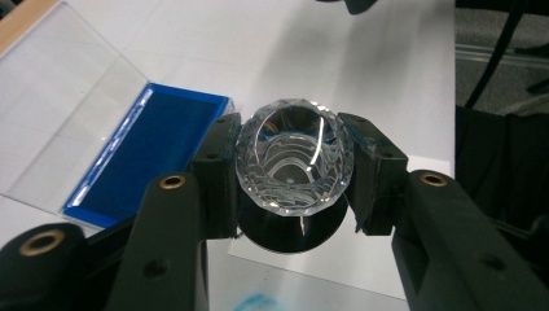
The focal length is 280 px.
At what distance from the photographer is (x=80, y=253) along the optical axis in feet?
0.192

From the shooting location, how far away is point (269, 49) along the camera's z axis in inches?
11.60

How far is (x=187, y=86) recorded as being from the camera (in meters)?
0.281

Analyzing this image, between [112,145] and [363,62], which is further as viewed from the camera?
[363,62]

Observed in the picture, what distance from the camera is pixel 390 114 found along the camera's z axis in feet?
0.791

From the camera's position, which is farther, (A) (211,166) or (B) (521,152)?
(B) (521,152)

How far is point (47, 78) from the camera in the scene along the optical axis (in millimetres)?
308

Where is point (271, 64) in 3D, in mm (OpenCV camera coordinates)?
(-4, -93, 284)

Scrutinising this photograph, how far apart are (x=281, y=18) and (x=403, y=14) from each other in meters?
0.132

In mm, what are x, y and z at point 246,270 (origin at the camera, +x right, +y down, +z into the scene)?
(-19, 78, 191)

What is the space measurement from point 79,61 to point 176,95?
0.505 ft

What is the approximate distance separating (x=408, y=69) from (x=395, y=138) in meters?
0.080

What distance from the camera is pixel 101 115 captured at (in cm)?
27.2

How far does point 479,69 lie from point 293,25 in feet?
3.765

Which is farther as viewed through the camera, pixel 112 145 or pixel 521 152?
pixel 521 152

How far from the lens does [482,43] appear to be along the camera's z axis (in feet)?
3.877

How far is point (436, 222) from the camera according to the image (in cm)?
6.1
